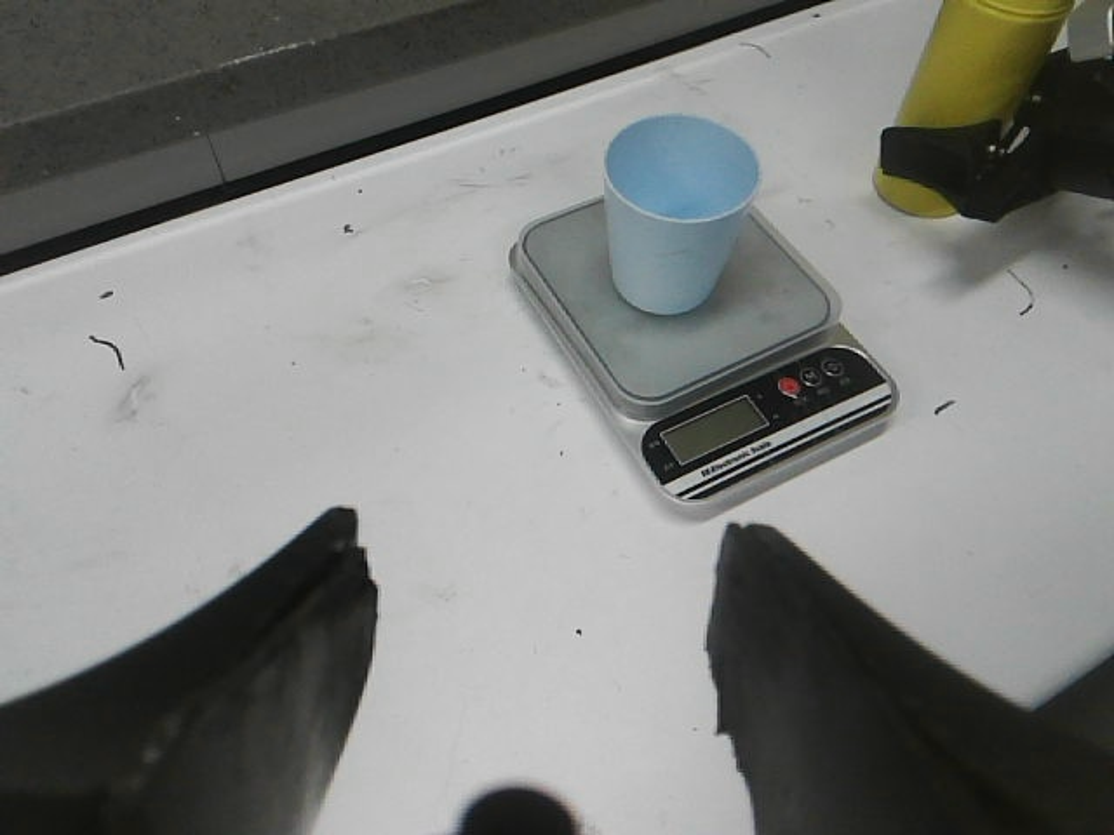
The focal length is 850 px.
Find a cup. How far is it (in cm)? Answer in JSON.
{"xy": [679, 173], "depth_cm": 44.8}
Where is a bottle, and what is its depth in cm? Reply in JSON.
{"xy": [987, 47], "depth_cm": 44.7}
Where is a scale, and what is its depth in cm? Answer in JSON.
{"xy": [744, 390], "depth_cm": 45.2}
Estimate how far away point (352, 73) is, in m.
0.54
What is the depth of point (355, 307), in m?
0.51
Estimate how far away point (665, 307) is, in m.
0.45
